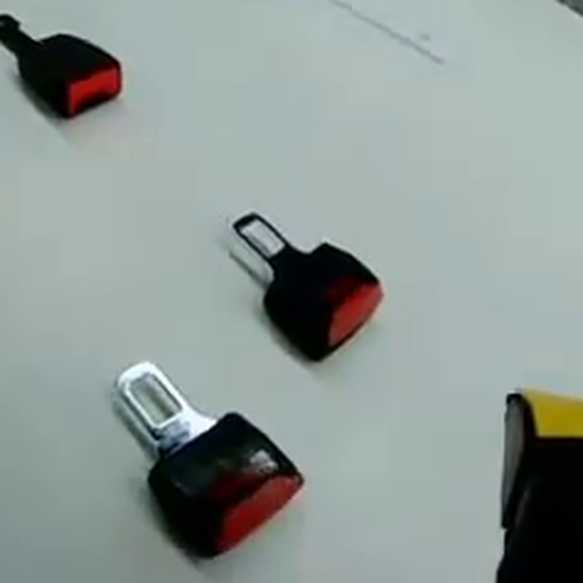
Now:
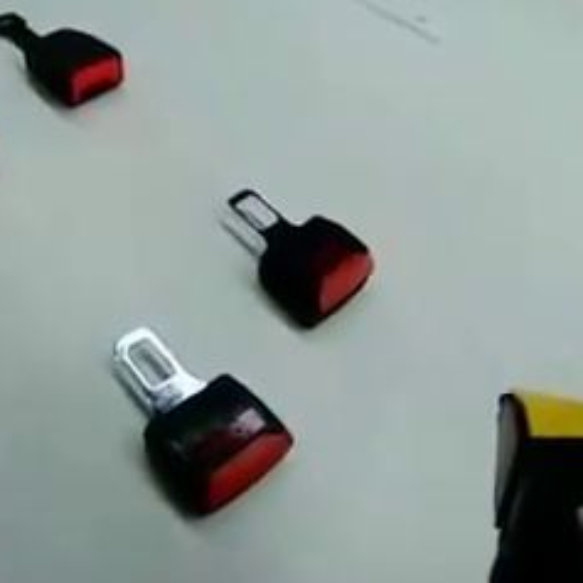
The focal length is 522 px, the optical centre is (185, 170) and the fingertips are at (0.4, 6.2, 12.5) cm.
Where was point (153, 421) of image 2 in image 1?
[159, 462]
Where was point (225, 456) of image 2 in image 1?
[234, 498]
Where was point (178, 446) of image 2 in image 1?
[185, 488]
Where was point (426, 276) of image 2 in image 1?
[432, 304]
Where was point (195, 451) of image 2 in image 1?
[203, 493]
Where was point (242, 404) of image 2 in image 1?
[252, 445]
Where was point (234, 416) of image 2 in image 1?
[245, 458]
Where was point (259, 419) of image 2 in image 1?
[270, 460]
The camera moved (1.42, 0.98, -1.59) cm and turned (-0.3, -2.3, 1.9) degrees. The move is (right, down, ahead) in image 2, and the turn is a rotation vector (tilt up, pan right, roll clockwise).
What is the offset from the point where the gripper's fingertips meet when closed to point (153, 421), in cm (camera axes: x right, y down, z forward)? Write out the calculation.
In image 1: (159, 462)
Lens distortion: too large to triangulate
Estimated depth ≈ 19.2 cm
Right of the camera ≈ -1.3 cm
Down from the camera ≈ 10.1 cm
From the fingertips = (right, down, depth) − fingertips = (-1.3, 10.1, 19.2) − (0.4, 6.2, 12.5) = (-1.7, 3.9, 6.7) cm
Would closing now pinch that exact spot? no
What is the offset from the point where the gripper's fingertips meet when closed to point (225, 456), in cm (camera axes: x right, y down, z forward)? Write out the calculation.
In image 1: (234, 498)
Lens distortion: too large to triangulate
Estimated depth ≈ 17.8 cm
Right of the camera ≈ 1.5 cm
Down from the camera ≈ 10.9 cm
From the fingertips = (right, down, depth) − fingertips = (1.5, 10.9, 17.8) − (0.4, 6.2, 12.5) = (1.1, 4.7, 5.3) cm
Would closing now pinch that exact spot? no
